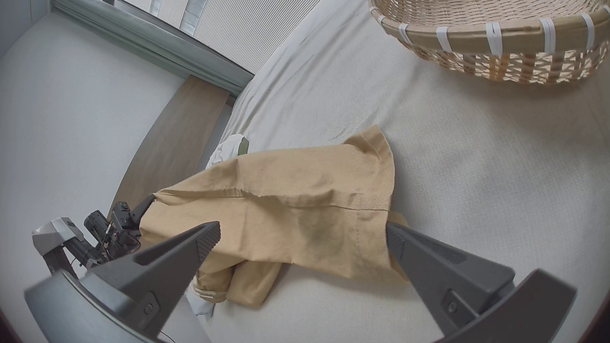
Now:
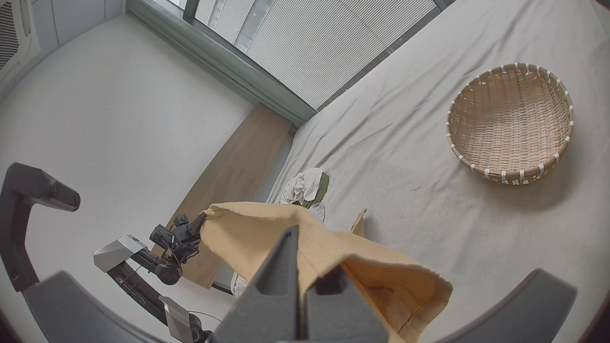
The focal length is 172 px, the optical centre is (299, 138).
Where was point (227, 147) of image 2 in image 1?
[154, 130]
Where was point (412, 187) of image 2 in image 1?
[332, 134]
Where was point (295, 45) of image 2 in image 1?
[219, 2]
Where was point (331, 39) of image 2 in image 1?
out of view
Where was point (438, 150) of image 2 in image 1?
[373, 64]
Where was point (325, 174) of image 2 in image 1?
[245, 140]
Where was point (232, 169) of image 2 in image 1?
[162, 154]
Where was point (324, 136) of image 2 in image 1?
[253, 97]
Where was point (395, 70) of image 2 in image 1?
[326, 4]
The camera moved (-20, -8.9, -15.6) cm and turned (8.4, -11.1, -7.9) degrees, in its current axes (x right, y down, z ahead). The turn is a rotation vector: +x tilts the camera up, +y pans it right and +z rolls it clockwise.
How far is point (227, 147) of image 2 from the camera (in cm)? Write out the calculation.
In image 1: (154, 130)
Lens distortion: too large to triangulate
Estimated depth: about 125.4 cm
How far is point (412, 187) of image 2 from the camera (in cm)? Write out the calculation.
In image 1: (332, 134)
Lens distortion: too large to triangulate
Estimated depth: about 38.8 cm
